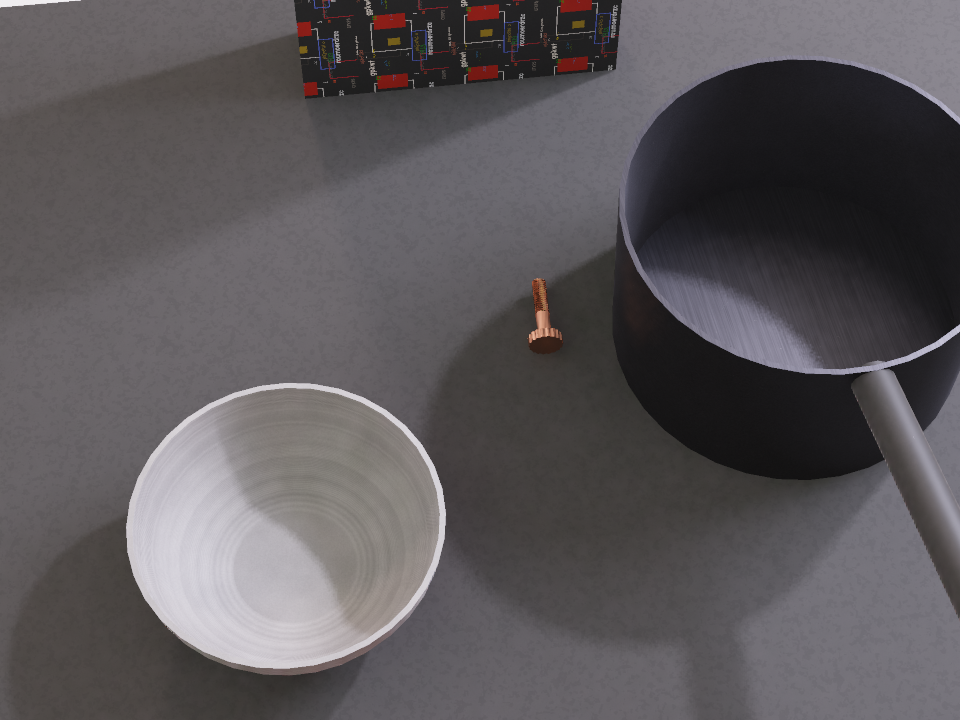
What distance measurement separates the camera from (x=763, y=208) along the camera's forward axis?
1.198 m

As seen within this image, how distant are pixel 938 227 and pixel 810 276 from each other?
7.6 cm

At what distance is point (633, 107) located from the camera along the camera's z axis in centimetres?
124.1

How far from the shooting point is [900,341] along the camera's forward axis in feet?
3.778

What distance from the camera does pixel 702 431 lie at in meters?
1.097

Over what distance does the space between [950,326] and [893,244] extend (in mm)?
61

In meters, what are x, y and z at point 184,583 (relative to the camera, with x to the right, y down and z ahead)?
(-0.151, 0.114, 1.061)

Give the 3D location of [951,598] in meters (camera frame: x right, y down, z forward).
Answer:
(0.212, 0.107, 0.934)

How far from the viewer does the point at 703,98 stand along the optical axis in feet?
3.668

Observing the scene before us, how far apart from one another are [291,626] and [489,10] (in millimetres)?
377

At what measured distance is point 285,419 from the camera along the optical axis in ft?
3.574

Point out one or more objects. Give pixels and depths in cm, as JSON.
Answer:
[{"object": "bolt", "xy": [544, 331], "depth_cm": 113.7}, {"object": "pot", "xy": [798, 272], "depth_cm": 117.5}]

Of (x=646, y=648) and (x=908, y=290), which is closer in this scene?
(x=646, y=648)

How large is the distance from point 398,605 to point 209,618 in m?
0.097

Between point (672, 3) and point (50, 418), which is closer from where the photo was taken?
point (50, 418)

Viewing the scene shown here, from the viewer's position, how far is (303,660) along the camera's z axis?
3.396ft

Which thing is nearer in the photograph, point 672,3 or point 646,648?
point 646,648

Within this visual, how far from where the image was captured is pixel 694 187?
46.66 inches
